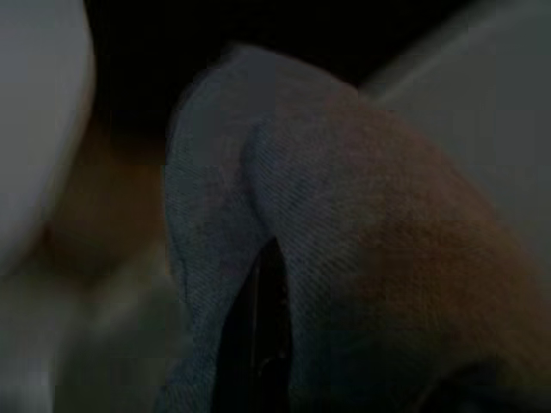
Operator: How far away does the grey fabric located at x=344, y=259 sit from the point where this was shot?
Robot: approx. 71 mm
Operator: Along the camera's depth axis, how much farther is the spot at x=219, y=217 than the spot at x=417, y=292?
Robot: approx. 47 mm
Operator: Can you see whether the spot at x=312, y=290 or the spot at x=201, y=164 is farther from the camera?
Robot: the spot at x=201, y=164
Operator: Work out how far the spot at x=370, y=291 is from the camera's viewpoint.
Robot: approx. 67 mm
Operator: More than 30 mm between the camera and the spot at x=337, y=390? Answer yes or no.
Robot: yes
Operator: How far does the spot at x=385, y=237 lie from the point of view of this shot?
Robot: approx. 72 mm
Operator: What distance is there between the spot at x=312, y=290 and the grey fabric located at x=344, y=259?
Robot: approx. 9 mm
